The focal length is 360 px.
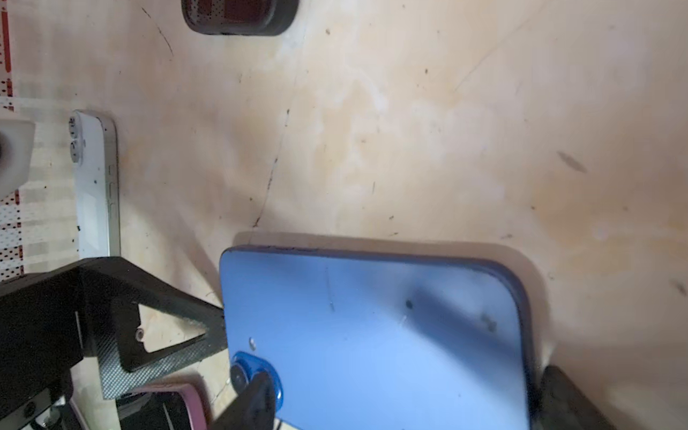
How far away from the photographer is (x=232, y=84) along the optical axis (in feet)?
0.572

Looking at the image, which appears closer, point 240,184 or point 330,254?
point 330,254

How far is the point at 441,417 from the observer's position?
0.109m

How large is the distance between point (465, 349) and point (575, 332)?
2.9cm

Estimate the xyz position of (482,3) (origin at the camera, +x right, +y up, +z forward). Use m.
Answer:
(0.037, 0.053, 0.089)

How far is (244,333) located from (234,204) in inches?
2.23

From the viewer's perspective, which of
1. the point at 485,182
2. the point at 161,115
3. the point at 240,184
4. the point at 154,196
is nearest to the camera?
the point at 485,182

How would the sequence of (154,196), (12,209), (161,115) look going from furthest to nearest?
1. (12,209)
2. (154,196)
3. (161,115)

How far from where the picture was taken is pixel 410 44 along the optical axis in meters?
0.105

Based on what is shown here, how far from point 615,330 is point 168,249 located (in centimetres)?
23.9

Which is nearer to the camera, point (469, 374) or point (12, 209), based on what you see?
point (469, 374)

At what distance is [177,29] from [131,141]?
0.093 m

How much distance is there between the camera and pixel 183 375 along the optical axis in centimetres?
25.3

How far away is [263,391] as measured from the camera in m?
0.096

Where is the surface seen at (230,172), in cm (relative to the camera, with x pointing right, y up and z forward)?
(-5.3, 2.0, 18.5)

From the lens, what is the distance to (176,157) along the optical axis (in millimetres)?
223

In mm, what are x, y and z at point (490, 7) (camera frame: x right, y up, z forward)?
(39, 51, 87)

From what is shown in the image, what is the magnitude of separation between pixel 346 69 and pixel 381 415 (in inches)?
4.40

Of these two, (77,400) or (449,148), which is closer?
(449,148)

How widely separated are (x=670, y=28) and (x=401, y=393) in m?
0.116

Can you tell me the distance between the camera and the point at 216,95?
0.185 meters

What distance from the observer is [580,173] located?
0.257 feet

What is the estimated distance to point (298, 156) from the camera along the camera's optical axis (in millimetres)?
149
